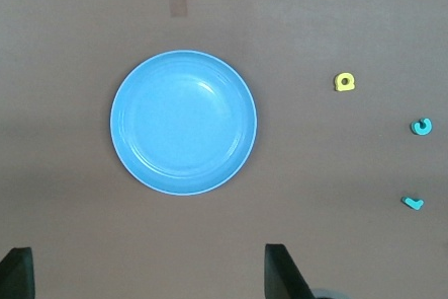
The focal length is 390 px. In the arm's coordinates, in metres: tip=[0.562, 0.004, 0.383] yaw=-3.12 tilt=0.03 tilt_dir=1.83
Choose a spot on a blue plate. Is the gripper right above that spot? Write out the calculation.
Blue plate: pixel (184, 122)
Spot straight below the gripper: (167, 118)
Offset right in the image: about 0.024 m
Offset up in the image: about -0.005 m
Image right, in the arm's axes = (cos(yaw), sin(yaw)) = (cos(-3.12), sin(-3.12)) = (-1.000, -0.022)
Image up, in the arm's axes = (-sin(yaw), cos(yaw)) = (0.022, -1.000)
Move = offset right * image right + offset up * image up = 0.024 * (-1.000, -0.022) + (-0.005) * (0.022, -1.000) = (-0.024, 0.004) m
Target = tip + move = (0.562, 0.004) + (-0.024, 0.004) = (0.538, 0.008) m
Distance to move = sqrt((-0.024)^2 + 0.004^2) = 0.024 m
Lined up (within 0.02 m)? 0.024 >= 0.02, so no
